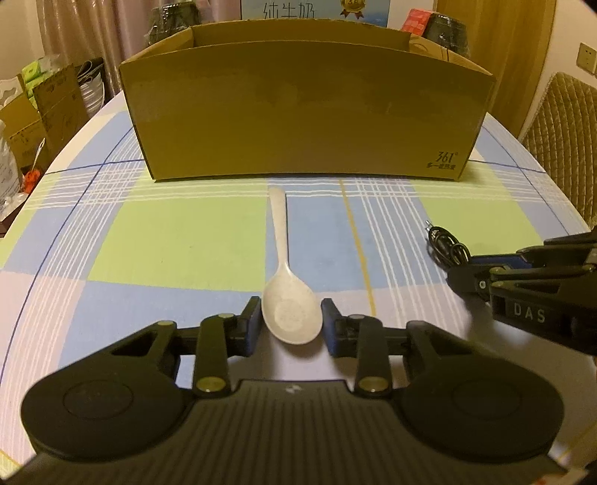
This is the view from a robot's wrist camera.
From the camera, how far is the surface at column 146, row 58? Tell me briefly.
=> Close to 16.2 cm.
Could you estimate how much farther the surface at column 105, row 115 is from the camera than the surface at column 155, row 89? Tell me briefly.
=> by 20.3 cm
At what distance from the camera does the surface at column 173, row 123 appear? Tell me briefly.
=> The camera is 21.1 cm from the surface at column 173, row 123.
Let me know whether the surface at column 357, row 51 is farther from the camera than 7 cm.
=> Yes.
